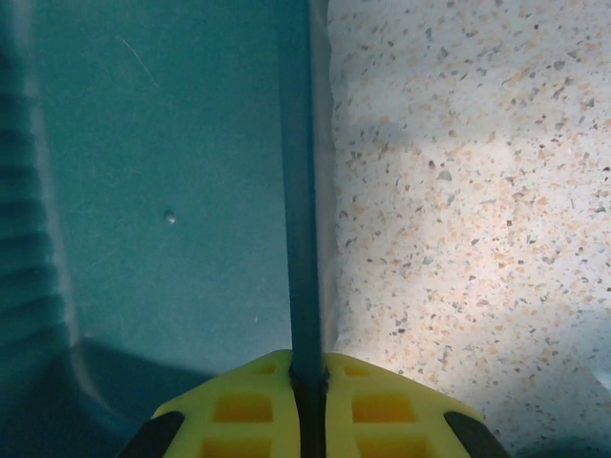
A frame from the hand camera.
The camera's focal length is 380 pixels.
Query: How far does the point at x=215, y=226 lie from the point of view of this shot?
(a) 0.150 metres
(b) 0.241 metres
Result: a
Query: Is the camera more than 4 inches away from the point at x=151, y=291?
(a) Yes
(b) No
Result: a
